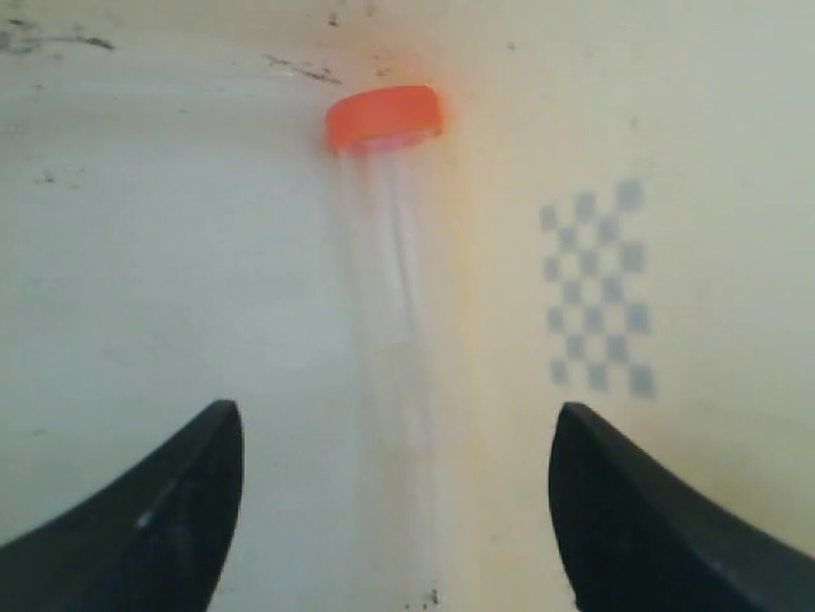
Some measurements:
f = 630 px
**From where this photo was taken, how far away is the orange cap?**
18.8 centimetres

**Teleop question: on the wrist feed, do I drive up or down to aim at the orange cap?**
up

